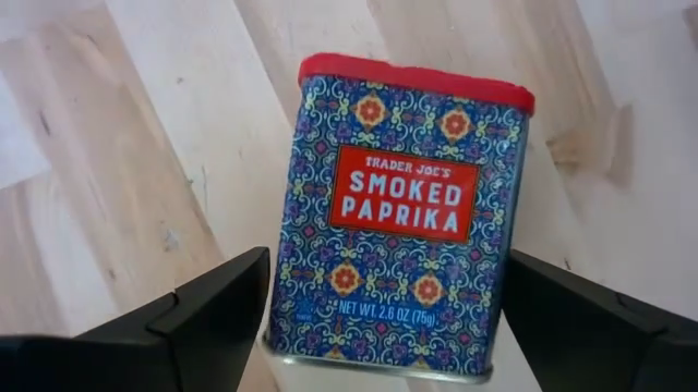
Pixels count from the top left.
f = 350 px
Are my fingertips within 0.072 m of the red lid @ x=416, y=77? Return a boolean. true
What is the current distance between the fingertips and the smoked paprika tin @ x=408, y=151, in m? 0.038
